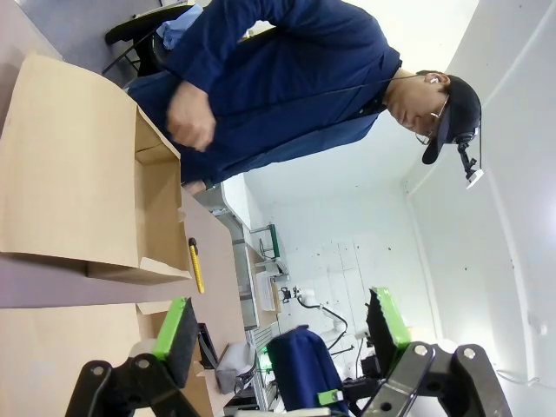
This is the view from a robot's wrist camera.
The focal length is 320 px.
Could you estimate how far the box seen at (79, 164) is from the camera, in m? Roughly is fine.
0.28

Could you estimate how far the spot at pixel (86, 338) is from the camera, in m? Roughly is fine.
0.25

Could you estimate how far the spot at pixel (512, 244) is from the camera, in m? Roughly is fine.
1.83

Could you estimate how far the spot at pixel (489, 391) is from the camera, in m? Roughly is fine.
0.07

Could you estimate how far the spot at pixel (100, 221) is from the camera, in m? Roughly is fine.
0.30

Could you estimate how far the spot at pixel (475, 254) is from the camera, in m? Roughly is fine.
2.35

